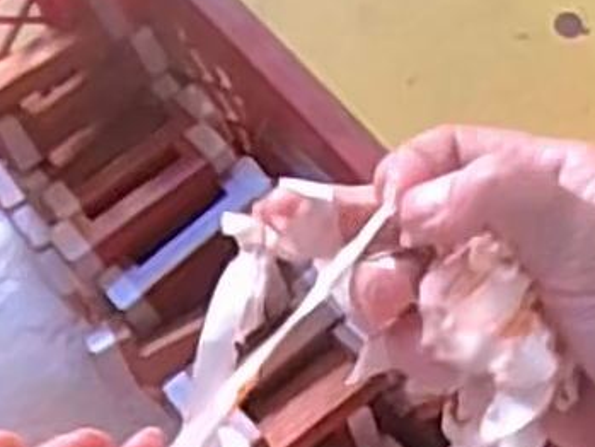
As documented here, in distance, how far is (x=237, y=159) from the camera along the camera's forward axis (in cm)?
50.3

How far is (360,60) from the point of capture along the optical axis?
25.45 inches

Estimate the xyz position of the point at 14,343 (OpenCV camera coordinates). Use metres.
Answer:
(-0.129, 0.054, 0.582)

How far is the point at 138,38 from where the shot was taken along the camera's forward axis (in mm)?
528

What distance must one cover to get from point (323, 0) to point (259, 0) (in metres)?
0.034

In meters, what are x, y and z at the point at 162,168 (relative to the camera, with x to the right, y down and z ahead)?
(-0.054, -0.022, 0.503)

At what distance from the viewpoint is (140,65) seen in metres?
0.533

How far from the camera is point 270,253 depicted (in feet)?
1.036

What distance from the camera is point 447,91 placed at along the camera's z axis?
2.087 feet

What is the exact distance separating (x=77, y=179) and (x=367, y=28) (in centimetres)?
20.9

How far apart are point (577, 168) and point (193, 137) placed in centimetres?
22.9

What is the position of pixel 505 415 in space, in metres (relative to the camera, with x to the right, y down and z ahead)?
(0.046, 0.042, 0.276)

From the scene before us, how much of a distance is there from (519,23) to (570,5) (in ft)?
0.097

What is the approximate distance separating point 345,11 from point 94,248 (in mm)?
236

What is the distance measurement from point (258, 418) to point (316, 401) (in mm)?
22

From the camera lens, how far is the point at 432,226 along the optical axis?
293mm

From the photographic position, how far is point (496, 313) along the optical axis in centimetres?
28.0

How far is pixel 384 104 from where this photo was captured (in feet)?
2.073
